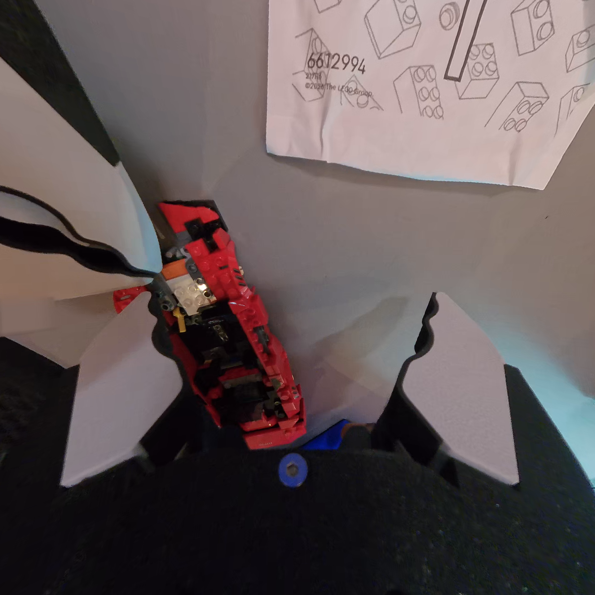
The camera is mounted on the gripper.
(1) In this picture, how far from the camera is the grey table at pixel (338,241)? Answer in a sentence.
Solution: The grey table at pixel (338,241) sits about 13.8cm away.
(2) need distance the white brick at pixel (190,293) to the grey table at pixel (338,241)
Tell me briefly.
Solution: 8.6cm
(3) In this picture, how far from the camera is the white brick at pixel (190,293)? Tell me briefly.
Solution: 13.7cm or so.
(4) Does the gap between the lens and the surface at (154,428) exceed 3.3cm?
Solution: yes
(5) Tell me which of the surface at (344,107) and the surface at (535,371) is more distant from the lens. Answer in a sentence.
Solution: The surface at (535,371) is deeper.
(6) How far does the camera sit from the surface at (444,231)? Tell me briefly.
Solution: Around 13.6cm.
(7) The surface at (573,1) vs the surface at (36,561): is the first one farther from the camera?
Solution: yes
